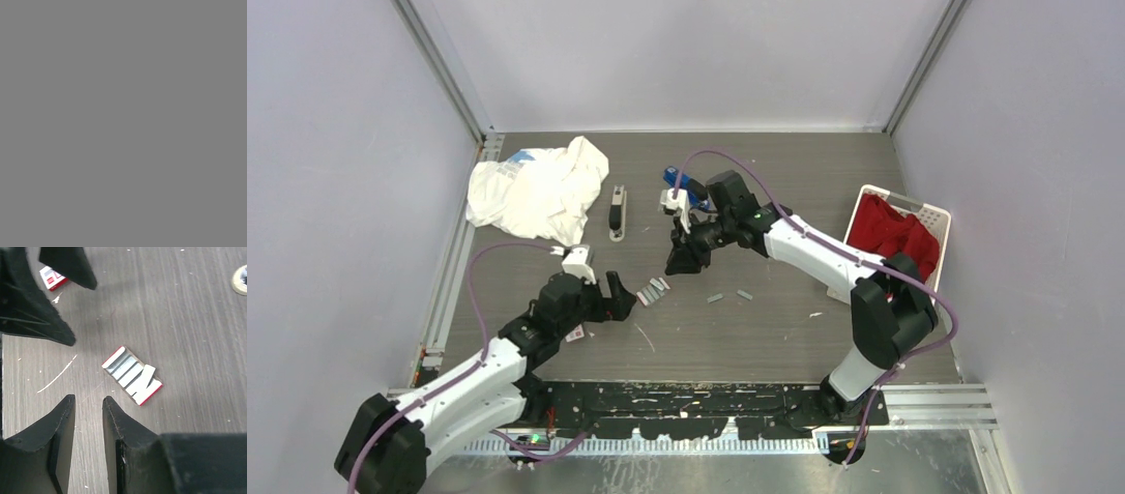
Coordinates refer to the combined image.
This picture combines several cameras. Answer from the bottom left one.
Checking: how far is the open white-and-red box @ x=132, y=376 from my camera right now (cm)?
The open white-and-red box @ x=132, y=376 sits about 28 cm away.
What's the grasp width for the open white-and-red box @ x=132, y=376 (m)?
roughly 0.04 m
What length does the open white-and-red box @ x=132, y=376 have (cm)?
Roughly 7 cm.
